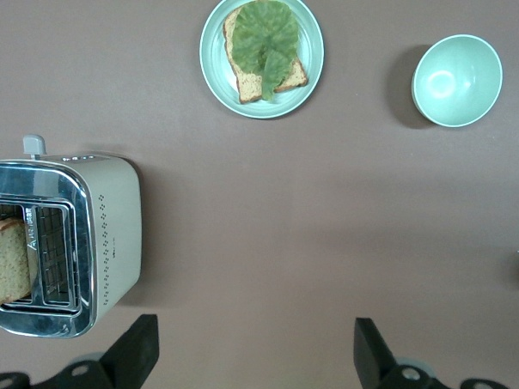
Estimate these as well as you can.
The toaster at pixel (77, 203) sits on which side of the fingers, left or right?
Left.

How far ahead of the fingertips, in the direction they point, is the toaster? Roughly is fine.
11 inches.

